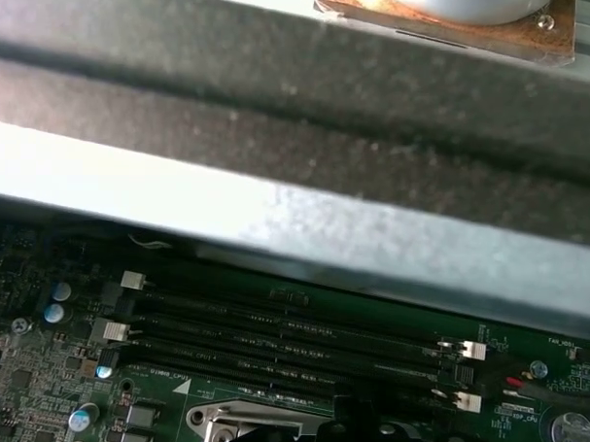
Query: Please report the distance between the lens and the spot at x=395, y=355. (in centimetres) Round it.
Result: Around 17 cm.
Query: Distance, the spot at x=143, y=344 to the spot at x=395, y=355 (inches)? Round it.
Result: I get 4 in.
